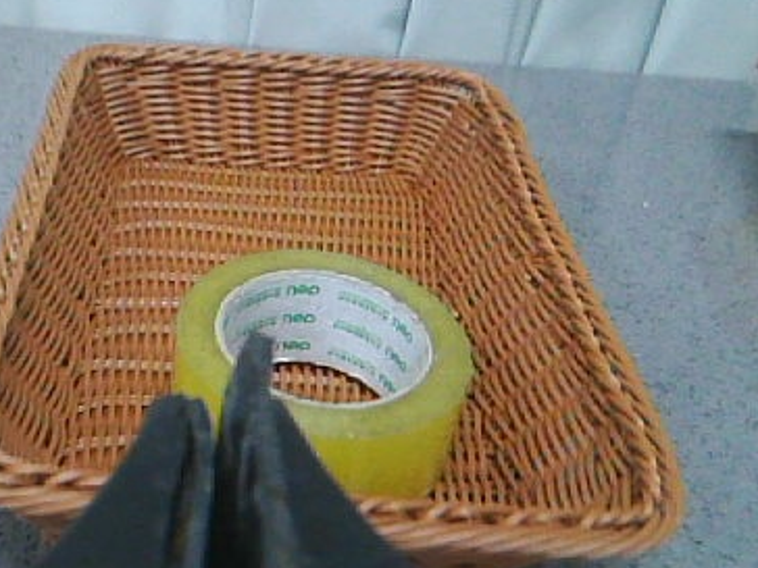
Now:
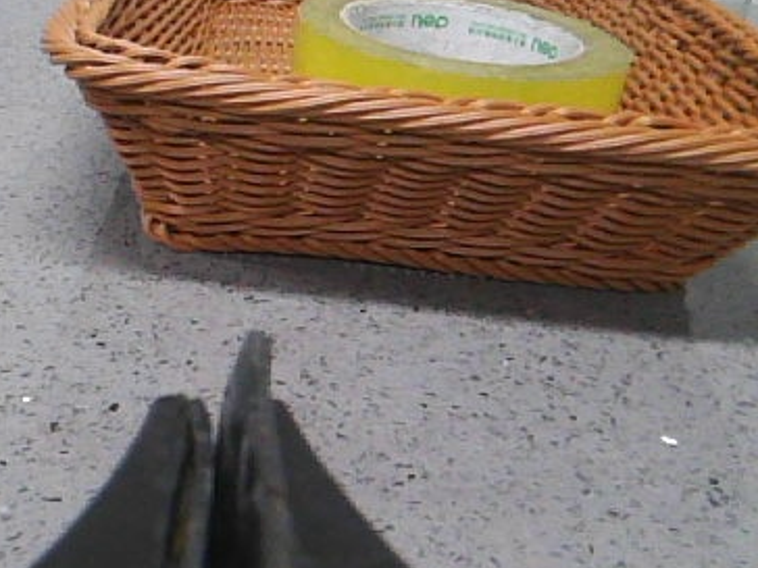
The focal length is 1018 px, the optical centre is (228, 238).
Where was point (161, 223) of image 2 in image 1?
hidden
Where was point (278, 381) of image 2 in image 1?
out of view
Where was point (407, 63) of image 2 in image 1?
hidden
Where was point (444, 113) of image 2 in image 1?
hidden
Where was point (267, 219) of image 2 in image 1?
hidden
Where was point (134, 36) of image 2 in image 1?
[31, 318]
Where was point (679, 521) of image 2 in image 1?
out of view
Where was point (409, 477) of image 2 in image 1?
out of view
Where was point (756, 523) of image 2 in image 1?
out of view
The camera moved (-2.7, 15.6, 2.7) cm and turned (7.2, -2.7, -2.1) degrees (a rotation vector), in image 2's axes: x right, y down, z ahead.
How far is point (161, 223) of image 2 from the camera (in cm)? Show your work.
Match in image 1: hidden, so can't triangulate
Estimated depth ≈ 31.8 cm
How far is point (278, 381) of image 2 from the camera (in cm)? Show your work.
Match in image 1: out of view, so can't triangulate
Estimated depth ≈ 26.3 cm
